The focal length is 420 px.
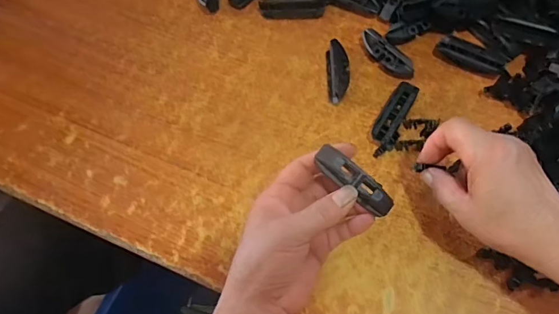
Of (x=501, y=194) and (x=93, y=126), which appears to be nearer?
(x=501, y=194)

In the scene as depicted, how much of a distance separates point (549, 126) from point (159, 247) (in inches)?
15.14

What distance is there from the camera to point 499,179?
275mm

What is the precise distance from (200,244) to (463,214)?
0.24 m

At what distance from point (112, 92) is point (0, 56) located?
0.478 feet

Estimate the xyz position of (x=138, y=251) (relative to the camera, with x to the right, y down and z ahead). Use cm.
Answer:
(-12.6, 8.8, 40.6)

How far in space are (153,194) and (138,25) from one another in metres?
0.21

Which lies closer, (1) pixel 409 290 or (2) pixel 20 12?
(1) pixel 409 290

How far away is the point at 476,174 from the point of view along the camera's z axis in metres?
0.29

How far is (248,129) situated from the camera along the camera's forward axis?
0.45 meters

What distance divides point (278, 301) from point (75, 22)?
41.6 cm

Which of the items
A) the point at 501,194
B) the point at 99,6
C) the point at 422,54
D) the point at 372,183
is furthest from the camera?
the point at 99,6

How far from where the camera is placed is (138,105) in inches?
18.69

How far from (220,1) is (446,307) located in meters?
0.42

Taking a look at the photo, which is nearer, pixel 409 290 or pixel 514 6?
pixel 409 290

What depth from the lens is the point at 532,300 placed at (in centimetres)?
33.1

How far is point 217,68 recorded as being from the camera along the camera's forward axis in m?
0.48

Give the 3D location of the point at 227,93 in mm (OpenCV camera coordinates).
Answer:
(-52, -66, 467)

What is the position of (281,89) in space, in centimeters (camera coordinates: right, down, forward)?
(0.5, -7.1, 45.9)

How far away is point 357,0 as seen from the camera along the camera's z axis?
473 millimetres

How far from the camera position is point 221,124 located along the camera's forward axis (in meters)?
0.45

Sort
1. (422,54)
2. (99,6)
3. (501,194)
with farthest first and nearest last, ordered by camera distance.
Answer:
1. (99,6)
2. (422,54)
3. (501,194)

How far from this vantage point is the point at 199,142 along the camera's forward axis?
0.45 meters
